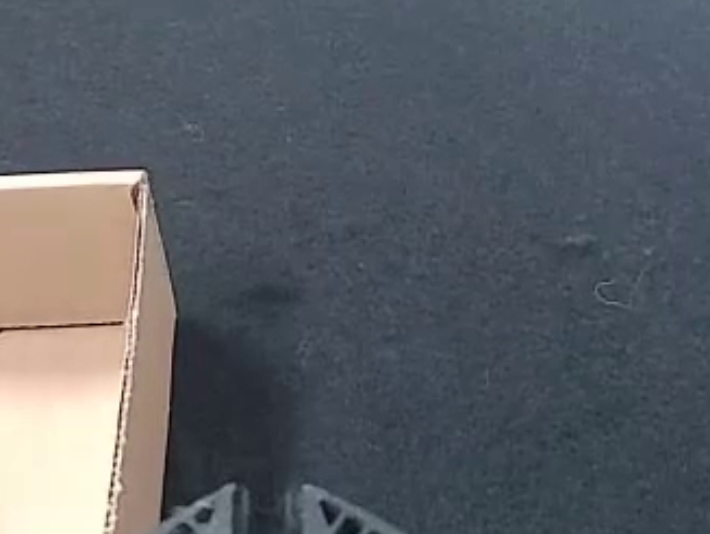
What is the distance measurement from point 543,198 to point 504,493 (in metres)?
0.099

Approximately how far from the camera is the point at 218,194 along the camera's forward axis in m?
0.298

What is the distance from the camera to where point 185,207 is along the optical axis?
29.5 centimetres

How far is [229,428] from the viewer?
9.51 inches

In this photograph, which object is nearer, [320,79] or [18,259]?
[18,259]

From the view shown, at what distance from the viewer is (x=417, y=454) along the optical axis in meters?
0.234

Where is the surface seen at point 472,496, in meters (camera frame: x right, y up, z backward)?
(0.027, -0.053, -0.226)

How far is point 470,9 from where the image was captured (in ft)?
1.160

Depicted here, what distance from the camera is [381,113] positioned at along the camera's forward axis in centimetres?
31.9

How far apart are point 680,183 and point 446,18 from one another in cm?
10.6

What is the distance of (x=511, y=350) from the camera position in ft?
0.833

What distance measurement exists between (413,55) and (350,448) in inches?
6.09

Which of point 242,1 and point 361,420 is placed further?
point 242,1

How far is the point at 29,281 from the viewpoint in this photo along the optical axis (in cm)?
25.1

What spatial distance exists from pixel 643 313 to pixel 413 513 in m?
0.084

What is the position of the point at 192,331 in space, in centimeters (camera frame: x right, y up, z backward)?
(-4.4, -1.7, -26.3)

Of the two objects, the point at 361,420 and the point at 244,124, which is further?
the point at 244,124

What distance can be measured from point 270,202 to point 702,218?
0.404ft

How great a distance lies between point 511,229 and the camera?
0.283 metres

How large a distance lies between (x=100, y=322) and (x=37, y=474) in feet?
0.159

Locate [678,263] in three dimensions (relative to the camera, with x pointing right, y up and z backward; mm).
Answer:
(87, 1, -271)
